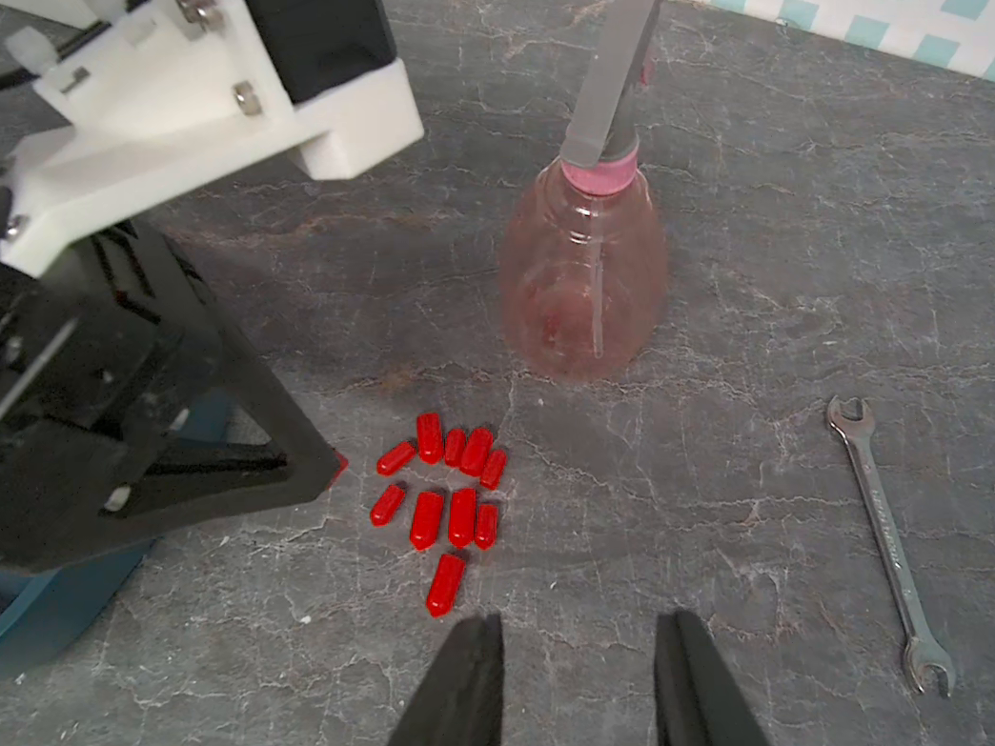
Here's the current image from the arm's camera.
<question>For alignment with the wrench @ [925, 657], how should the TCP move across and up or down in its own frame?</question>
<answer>right 15.9 cm; down 18.2 cm</answer>
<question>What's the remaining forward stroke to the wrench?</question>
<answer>13.4 cm</answer>
